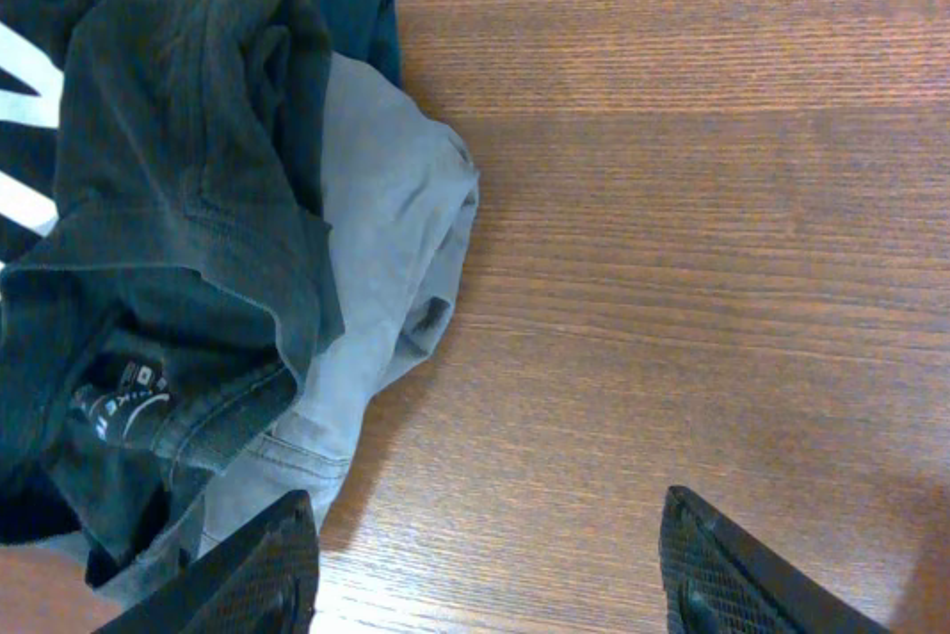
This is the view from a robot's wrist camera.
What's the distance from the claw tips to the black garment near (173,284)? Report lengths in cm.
16.9
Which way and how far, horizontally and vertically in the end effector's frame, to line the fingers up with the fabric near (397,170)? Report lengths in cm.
left by 3.7, up by 2.3
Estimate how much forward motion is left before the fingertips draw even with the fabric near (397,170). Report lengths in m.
0.159
